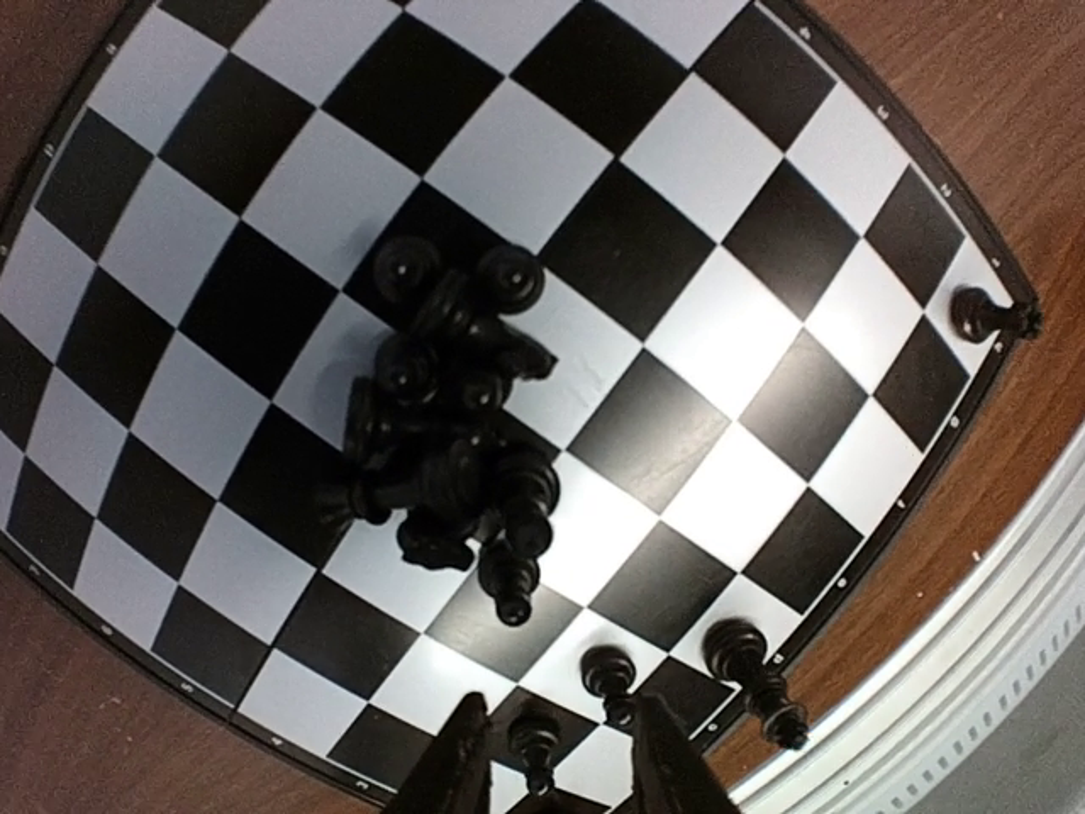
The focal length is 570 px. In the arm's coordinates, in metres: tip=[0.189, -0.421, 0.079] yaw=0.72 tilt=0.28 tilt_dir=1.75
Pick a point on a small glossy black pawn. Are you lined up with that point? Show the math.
Small glossy black pawn: at (736, 648)
Spot straight below the gripper: (534, 590)
Error right in the image ≈ 0.057 m
Error up in the image ≈ -0.020 m
Image right, in the arm's axes = (cos(yaw), sin(yaw)) = (cos(0.72), sin(0.72)) = (0.752, 0.659)
Image up, in the arm's axes = (-sin(yaw), cos(yaw)) = (-0.659, 0.752)
Move = error right × image right + error up × image up = 0.057 × (0.752, 0.659) + (-0.020) × (-0.659, 0.752) = (0.056, 0.023) m
Goal = tip + move = (0.189, -0.421) + (0.056, 0.023) = (0.245, -0.398) m
Length of the move = √(0.056² + 0.023²) = 0.061 m
Lined up (within 0.02 m)? 0.061 ≥ 0.02, so no
